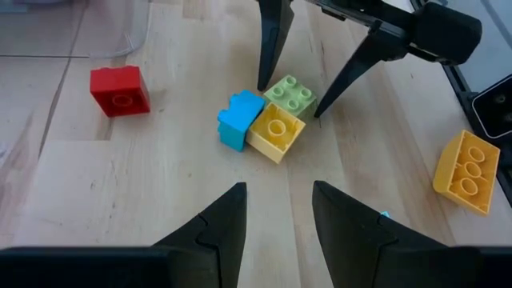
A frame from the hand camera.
Input: If someone said the yellow plastic block at (465, 177) is to the right of the yellow-and-blue block at (235, 118) in this photo, would they be wrong?
Output: No
Input: From the camera's viewpoint, would 'go left of the yellow plastic block at (465, 177)' be a good hint for finding the red block at (118, 86)?
Output: Yes
Input: Turn this photo 90° to the right: does the red block at (118, 86) end up above or below the yellow-and-blue block at (235, 118)?
Output: Above
Input: If y grows downward from the top of the photo, does the red block at (118, 86) have a bigger y than the yellow plastic block at (465, 177)?
Output: No
